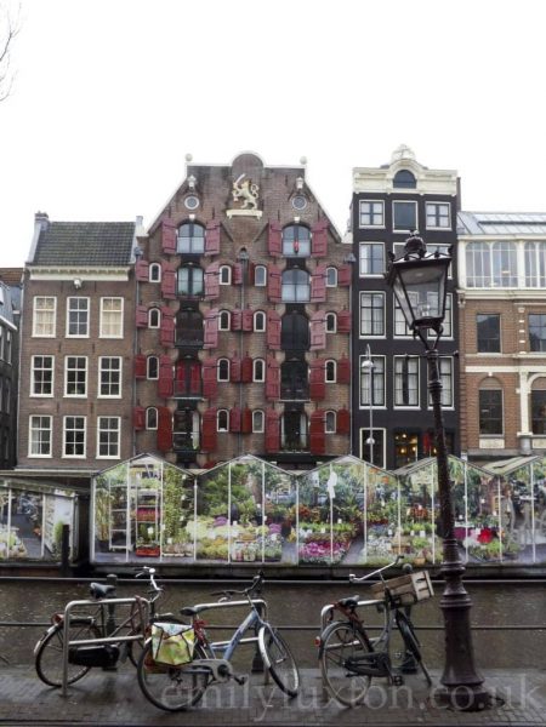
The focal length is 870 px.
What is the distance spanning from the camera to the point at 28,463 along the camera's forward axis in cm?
3966

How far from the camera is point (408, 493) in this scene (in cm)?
2745

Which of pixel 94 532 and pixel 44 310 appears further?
pixel 44 310

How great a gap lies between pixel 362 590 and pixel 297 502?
4.53 meters

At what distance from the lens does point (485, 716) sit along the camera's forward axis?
8047 millimetres

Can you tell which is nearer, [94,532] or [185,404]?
[94,532]

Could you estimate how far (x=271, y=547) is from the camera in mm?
27016

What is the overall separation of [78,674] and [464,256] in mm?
34808

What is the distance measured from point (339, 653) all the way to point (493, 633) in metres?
6.58

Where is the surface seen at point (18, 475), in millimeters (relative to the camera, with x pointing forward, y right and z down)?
(36875, -10759, 4751)

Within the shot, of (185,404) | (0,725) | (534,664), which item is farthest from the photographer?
(185,404)

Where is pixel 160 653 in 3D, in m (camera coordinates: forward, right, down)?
(8.36, -1.08, 2.79)

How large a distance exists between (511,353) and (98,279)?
19.6 m

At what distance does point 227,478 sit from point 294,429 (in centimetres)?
1328

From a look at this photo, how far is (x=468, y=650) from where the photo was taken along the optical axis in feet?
28.6

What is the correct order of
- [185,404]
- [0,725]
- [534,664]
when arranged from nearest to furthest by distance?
[0,725], [534,664], [185,404]

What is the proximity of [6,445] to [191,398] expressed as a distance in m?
12.4

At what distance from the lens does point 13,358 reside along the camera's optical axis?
159 feet

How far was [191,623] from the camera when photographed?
8.88 meters

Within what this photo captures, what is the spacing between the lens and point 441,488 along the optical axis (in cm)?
921

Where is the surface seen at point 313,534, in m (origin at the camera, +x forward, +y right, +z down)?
(27.11, 1.26, 5.34)

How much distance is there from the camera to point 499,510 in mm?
27703
